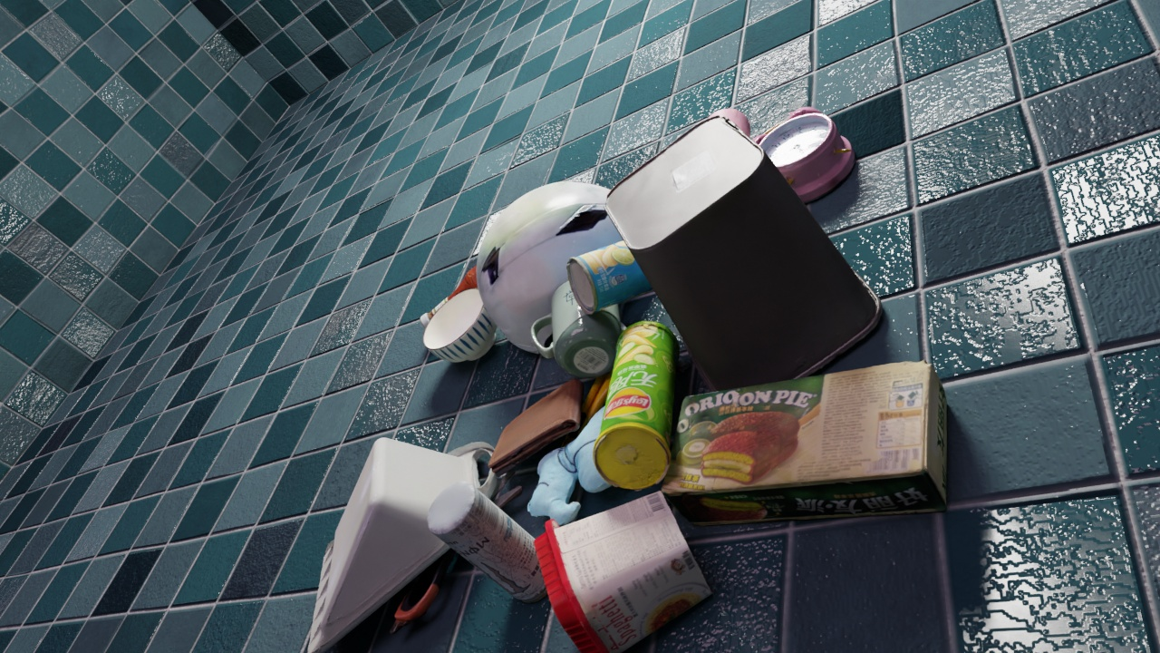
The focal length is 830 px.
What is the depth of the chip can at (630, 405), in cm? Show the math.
Opposite edges: (641, 320), (630, 490)
Physical size across the line of sight: about 17.3 cm
Size in the image = sqrt((641 - 630)^2 + (490 - 320)^2) = 170 px
Distance = focal length * physical size / size in the image = 830 * 17.3 / 170 = 84.5 cm
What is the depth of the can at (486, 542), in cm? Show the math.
Opposite edges: (433, 501), (545, 595)
Physical size across the line of sight: about 14.5 cm
Size in the image = sqrt((545 - 433)^2 + (595 - 501)^2) = 146 px
Distance = focal length * physical size / size in the image = 830 * 14.5 / 146 = 82.4 cm
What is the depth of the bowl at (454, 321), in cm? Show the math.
Opposite edges: (462, 291), (462, 362)
Physical size across the line of sight: about 10.5 cm
Size in the image = 362 - 291 = 71 px
Distance = focal length * physical size / size in the image = 830 * 10.5 / 71 = 122.7 cm
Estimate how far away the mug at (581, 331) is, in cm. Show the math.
Opposite edges: (532, 324), (613, 365)
Physical size across the line of sight: about 11.0 cm
Size in the image = sqrt((613 - 532)^2 + (365 - 324)^2) = 91 px
Distance = focal length * physical size / size in the image = 830 * 11.0 / 91 = 100.3 cm
